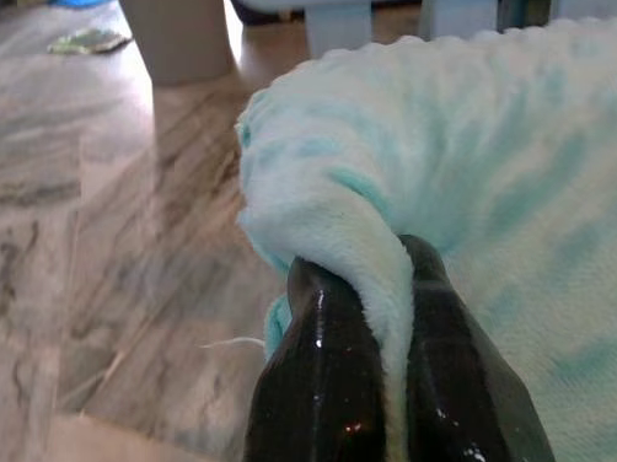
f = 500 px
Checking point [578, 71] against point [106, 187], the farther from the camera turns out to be point [106, 187].
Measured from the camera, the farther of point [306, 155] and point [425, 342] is point [306, 155].
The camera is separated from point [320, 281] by 2.8 in.
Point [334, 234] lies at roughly 2.9 in from the camera.
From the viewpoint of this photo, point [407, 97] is 5.2 in away.
